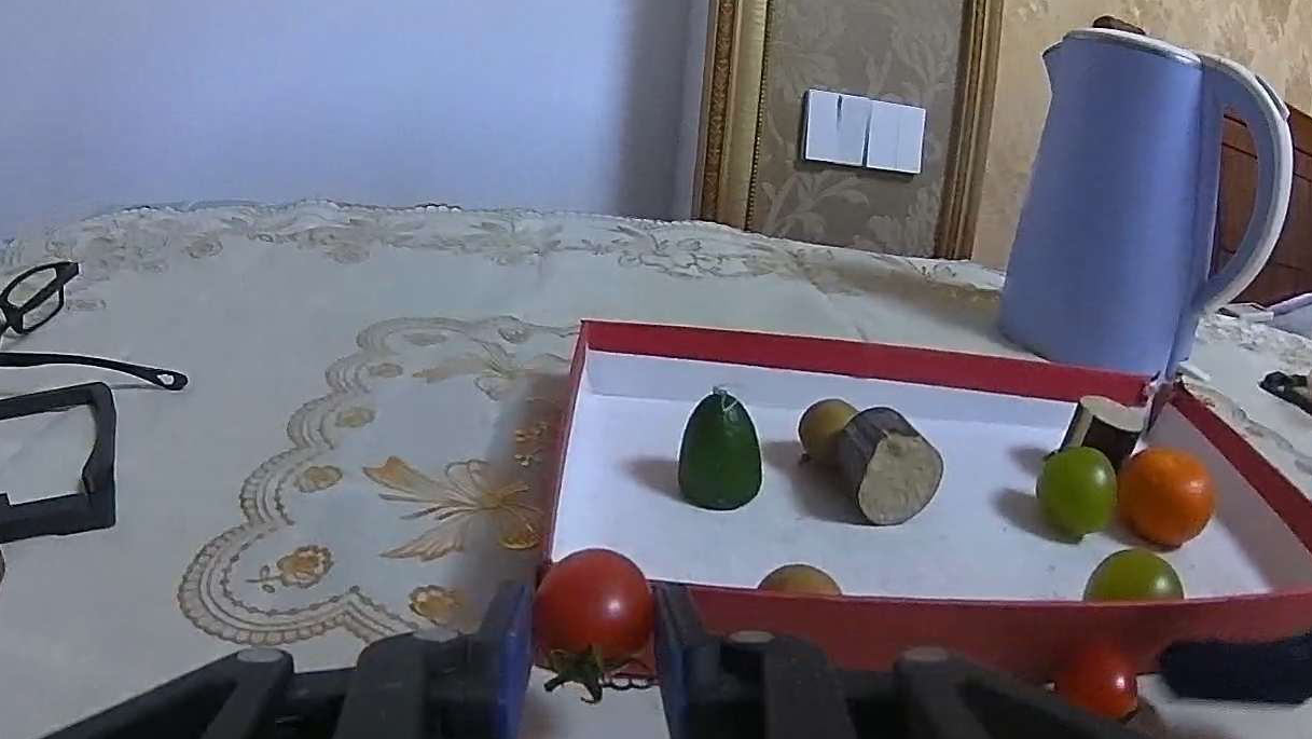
how wide is the dark green fruit at (718, 449), more than 0.55 inches?
yes
closest to cam between the dark green fruit at (718, 449) and the blue kettle?
The dark green fruit is closer.
Depth estimate for the orange, please. (Unit: inches)
It's about 10.5 inches away.
Report the depth value at the red box. (Unit: inches)
Depth: 9.9 inches.
